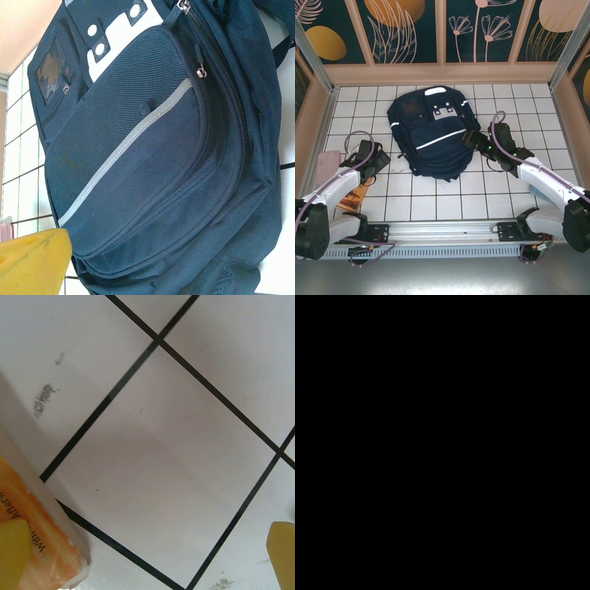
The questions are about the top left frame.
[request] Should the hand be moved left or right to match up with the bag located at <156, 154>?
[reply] Left
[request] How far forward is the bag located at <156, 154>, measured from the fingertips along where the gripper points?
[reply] 9.7 centimeters
